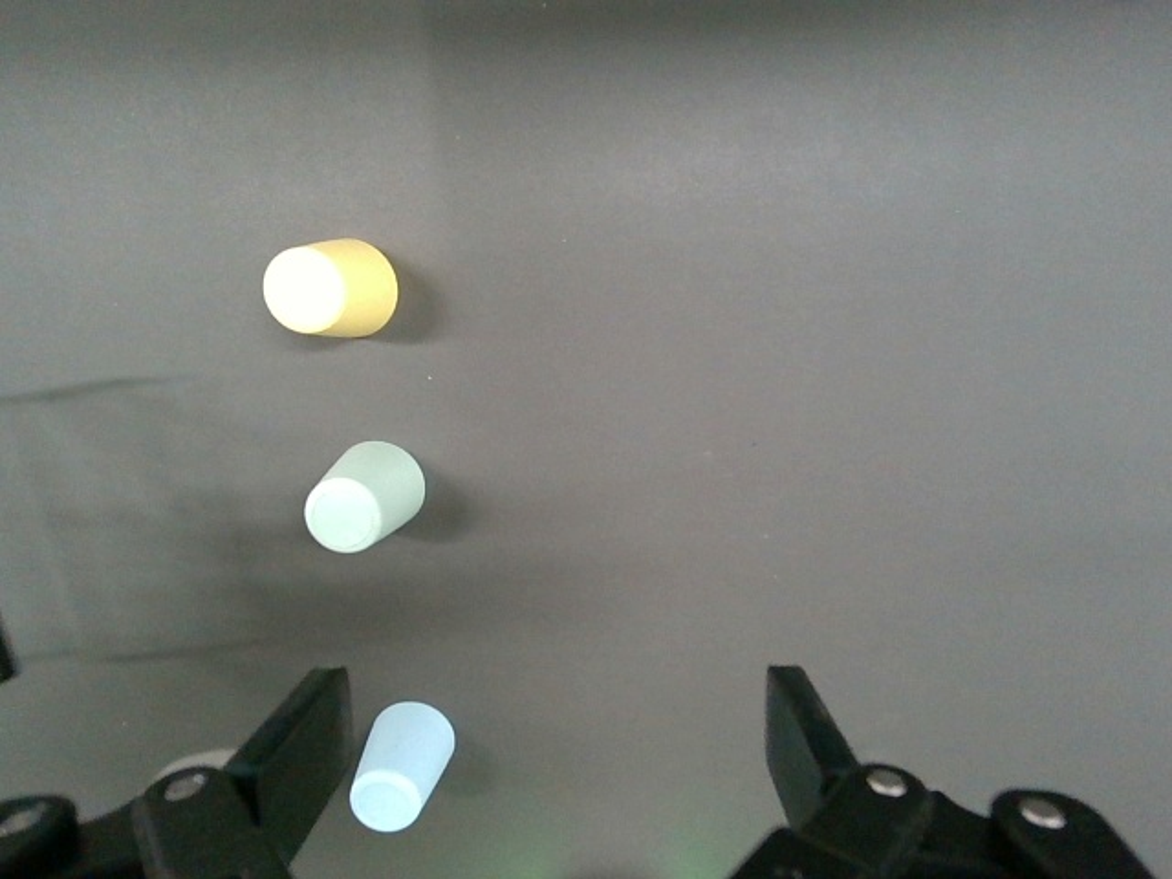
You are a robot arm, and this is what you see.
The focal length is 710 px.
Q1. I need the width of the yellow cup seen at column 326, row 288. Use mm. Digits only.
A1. 69

